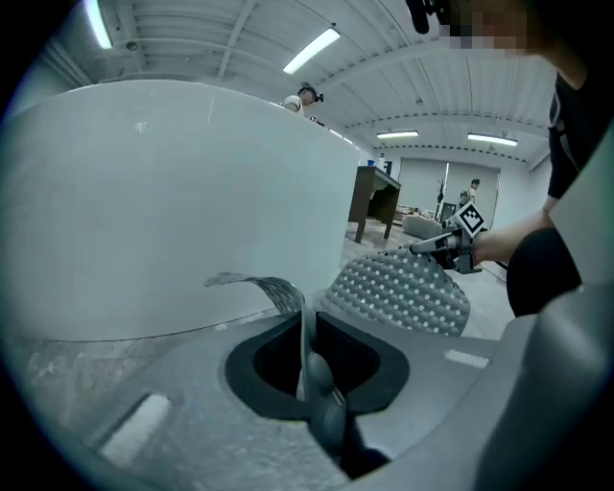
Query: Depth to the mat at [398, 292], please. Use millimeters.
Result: That's 307 millimeters.
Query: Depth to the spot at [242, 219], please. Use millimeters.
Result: That's 310 millimeters.
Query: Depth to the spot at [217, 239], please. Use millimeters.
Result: That's 286 millimeters.
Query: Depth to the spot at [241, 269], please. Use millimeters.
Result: That's 346 millimeters.
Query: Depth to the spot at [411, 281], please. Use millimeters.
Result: That's 300 millimeters.
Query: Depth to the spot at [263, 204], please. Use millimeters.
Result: That's 331 millimeters.
